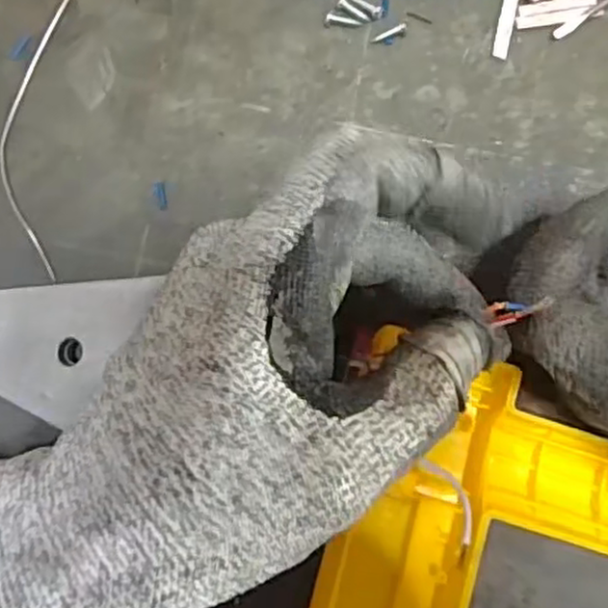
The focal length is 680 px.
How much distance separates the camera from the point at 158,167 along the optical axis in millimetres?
255

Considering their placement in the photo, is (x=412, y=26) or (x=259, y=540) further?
(x=412, y=26)

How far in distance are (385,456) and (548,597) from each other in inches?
5.22

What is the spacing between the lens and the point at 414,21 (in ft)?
0.833

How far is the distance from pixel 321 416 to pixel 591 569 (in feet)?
0.496

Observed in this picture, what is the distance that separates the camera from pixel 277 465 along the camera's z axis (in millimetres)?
158

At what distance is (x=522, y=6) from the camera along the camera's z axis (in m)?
0.252

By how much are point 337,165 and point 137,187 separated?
0.119 m

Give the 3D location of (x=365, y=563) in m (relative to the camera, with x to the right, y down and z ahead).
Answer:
(0.020, 0.084, 0.251)

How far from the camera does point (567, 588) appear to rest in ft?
0.861

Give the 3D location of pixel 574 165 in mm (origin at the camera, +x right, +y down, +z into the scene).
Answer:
(102, -53, 259)

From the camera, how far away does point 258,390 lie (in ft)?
0.513

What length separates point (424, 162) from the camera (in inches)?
6.67

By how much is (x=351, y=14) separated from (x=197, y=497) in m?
0.183

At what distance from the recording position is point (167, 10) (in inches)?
10.01

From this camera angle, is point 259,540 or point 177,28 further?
point 177,28

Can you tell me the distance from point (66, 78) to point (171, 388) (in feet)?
0.506

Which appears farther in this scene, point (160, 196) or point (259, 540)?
point (160, 196)

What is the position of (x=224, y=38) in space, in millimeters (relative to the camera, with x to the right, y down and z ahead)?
(-31, -105, 255)

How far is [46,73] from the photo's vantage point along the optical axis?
9.88 inches

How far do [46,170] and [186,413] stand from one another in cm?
14.3
